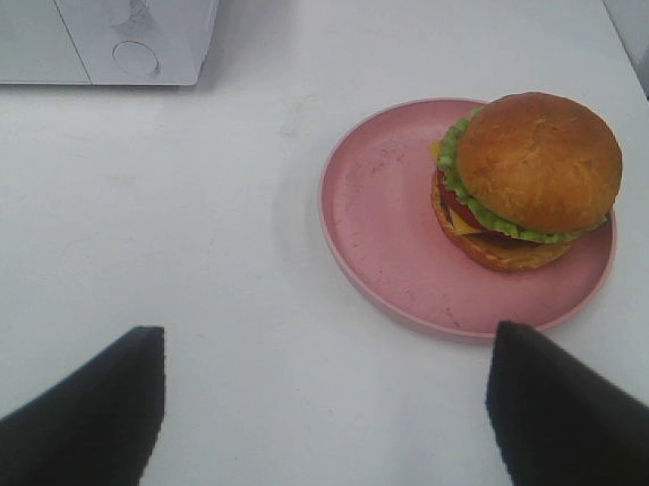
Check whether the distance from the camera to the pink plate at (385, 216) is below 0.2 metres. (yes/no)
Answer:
No.
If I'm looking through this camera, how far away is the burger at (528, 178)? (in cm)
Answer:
Estimated at 33.2 centimetres.
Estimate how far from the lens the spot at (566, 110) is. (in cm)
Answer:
34.5 centimetres, roughly.
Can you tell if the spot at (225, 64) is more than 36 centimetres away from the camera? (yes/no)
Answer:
Yes.
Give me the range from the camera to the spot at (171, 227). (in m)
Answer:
Looks like 0.425 metres.
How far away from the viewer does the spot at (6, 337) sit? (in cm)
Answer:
It's roughly 38.1 centimetres from the lens.
